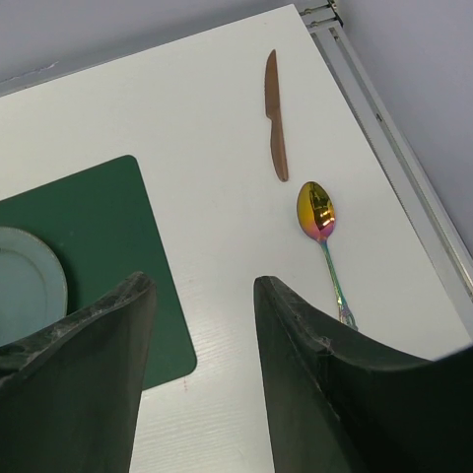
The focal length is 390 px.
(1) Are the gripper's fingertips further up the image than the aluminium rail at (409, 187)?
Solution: Nope
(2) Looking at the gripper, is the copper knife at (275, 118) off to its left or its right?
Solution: Right
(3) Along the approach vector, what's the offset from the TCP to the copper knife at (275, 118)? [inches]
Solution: 14.8in
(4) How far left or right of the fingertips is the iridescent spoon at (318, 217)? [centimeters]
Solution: Right by 12.6cm
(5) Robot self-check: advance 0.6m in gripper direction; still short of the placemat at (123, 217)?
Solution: Nope
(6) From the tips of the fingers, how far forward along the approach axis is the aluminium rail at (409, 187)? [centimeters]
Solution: 27.6cm
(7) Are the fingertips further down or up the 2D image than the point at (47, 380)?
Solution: Up
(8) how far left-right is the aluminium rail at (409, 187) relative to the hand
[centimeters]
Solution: Right by 25.4cm
